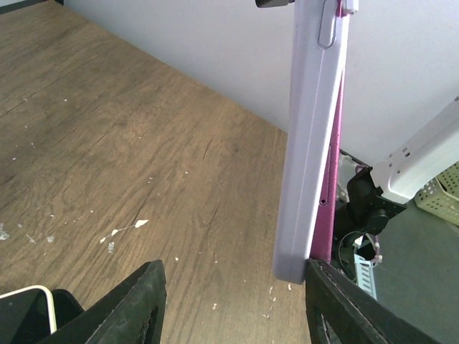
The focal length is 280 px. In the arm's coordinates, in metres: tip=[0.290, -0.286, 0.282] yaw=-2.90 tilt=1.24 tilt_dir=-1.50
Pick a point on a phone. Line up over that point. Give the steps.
Phone: pixel (27, 317)
Where the gripper would land: below the image
Error right in the image: about -0.093 m
Error up in the image: about 0.040 m
Image right, in the arm's axes = (cos(yaw), sin(yaw)) = (cos(-2.90), sin(-2.90)) = (-0.971, -0.239)
Image up, in the arm's axes = (-sin(yaw), cos(yaw)) = (0.239, -0.971)
Move = error right * image right + error up * image up = -0.093 * (-0.971, -0.239) + 0.040 * (0.239, -0.971) = (0.100, -0.017) m
New position = tip + move = (0.290, -0.286) + (0.100, -0.017) = (0.390, -0.303) m
Length of the move = sqrt(0.100^2 + (-0.017)^2) = 0.101 m
Lined up before moving (within 0.02 m)? 0.101 >= 0.02, so no
